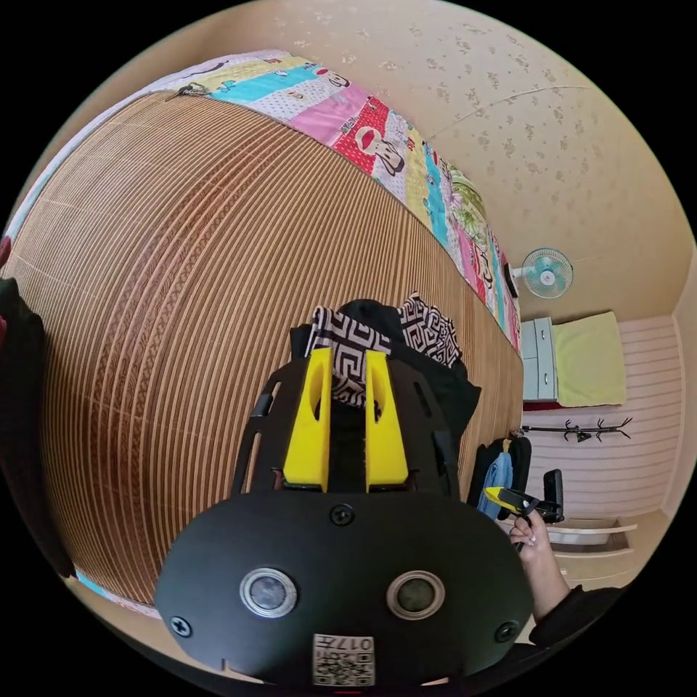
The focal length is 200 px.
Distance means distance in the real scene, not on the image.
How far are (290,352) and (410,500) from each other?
199 millimetres

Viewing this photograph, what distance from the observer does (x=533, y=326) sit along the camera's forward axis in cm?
171.2

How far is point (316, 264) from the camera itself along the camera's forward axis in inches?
9.97

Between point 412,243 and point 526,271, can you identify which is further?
point 526,271

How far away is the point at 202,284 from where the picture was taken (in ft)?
0.556

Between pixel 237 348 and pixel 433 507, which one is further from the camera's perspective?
pixel 237 348

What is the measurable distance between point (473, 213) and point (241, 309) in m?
1.036

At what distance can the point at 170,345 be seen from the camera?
14.9cm

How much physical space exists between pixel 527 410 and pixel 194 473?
8.854 ft

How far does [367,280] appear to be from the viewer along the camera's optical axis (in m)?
0.303

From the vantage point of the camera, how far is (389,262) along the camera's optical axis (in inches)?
13.45

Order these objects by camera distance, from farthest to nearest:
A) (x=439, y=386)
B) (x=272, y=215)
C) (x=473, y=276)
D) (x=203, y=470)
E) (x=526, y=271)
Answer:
1. (x=526, y=271)
2. (x=473, y=276)
3. (x=439, y=386)
4. (x=272, y=215)
5. (x=203, y=470)

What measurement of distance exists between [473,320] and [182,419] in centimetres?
72.3

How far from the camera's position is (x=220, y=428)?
6.70 inches

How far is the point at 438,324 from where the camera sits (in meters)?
0.402

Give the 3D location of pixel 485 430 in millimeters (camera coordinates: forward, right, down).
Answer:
(599, 464, 256)

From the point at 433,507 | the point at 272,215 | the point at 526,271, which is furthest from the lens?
the point at 526,271

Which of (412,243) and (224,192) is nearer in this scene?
(224,192)

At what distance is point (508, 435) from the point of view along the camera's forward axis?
0.831 metres

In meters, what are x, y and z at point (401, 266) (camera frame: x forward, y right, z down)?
(0.363, 0.095, -0.173)

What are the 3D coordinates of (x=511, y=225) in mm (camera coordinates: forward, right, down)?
(940, 1058, -871)

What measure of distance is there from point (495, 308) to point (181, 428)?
108.7 cm

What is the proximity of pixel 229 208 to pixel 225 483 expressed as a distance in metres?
0.313
